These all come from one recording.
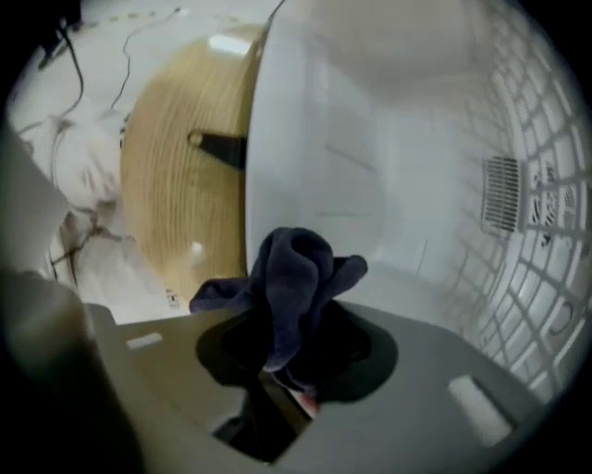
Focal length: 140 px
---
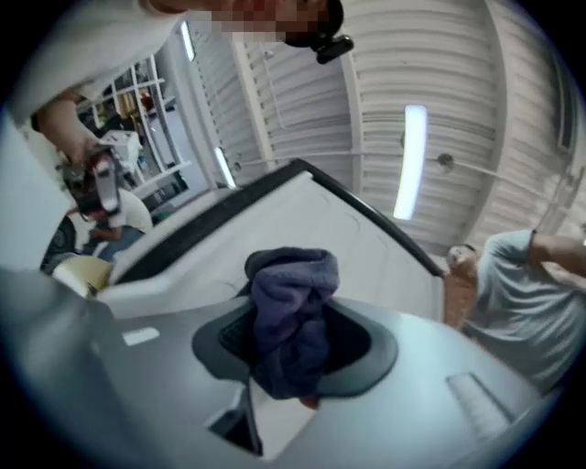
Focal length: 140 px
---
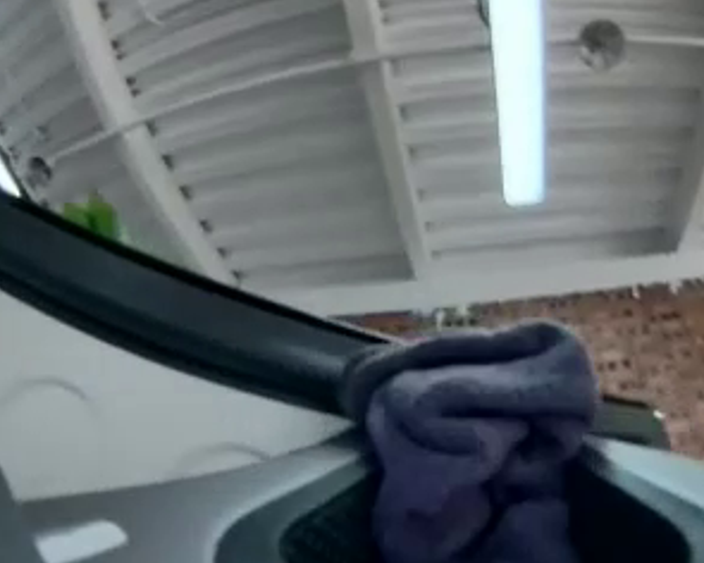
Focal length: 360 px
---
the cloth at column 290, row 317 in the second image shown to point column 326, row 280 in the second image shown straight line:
1.4 inches.
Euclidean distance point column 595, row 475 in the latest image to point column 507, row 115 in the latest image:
57.9 inches.
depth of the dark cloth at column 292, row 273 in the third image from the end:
3.4 inches.
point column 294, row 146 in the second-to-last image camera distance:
77.5 inches.
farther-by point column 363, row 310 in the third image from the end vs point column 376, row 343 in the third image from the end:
0.9 inches.
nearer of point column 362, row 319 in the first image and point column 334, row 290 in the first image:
Point column 362, row 319 in the first image.
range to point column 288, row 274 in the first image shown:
3.4 inches.
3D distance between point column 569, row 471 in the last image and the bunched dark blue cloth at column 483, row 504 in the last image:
1.0 inches.
